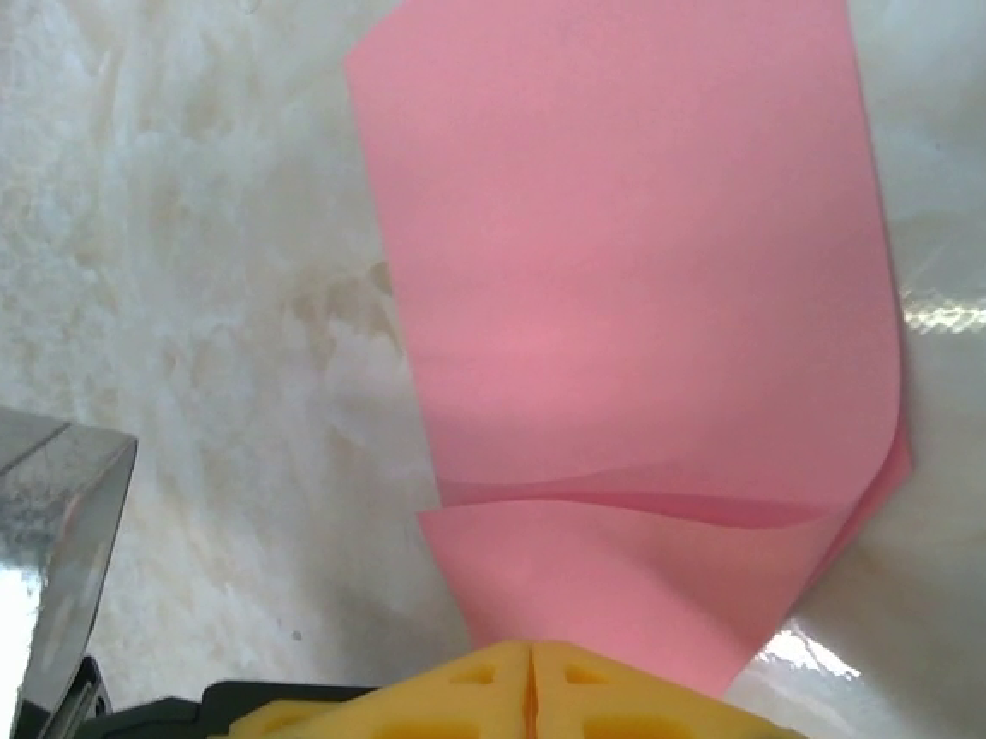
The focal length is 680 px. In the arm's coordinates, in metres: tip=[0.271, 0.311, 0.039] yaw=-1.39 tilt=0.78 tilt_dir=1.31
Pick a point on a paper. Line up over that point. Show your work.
Paper: at (625, 189)
Where the gripper would land: (647, 605)
Gap right in the picture ~ -0.004 m
Gap up in the picture ~ 0.069 m
Picture right, in the arm's axes = (cos(yaw), sin(yaw)) = (cos(-1.39), sin(-1.39)) = (0.180, -0.984)
Picture up, in the arm's axes = (-sin(yaw), cos(yaw)) = (0.984, 0.180)
Move = gap right * picture right + gap up * picture up = -0.004 * (0.180, -0.984) + 0.069 * (0.984, 0.180) = (0.067, 0.016) m
Target = tip + move = (0.271, 0.311) + (0.067, 0.016) = (0.338, 0.327) m
Length of the move = sqrt(0.067**2 + 0.016**2) = 0.069 m
Lined up to begin with (within 0.02 m)? 0.069 >= 0.02, so no
